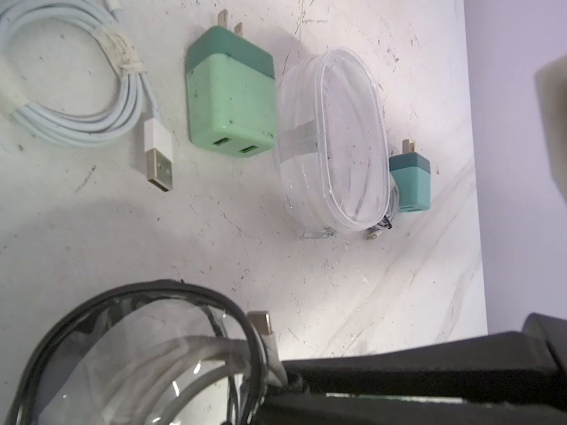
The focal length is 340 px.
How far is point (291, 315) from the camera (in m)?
0.212
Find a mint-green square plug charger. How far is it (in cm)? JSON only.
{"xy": [231, 107], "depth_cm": 15.2}
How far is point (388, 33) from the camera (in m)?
0.349
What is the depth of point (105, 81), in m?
0.140
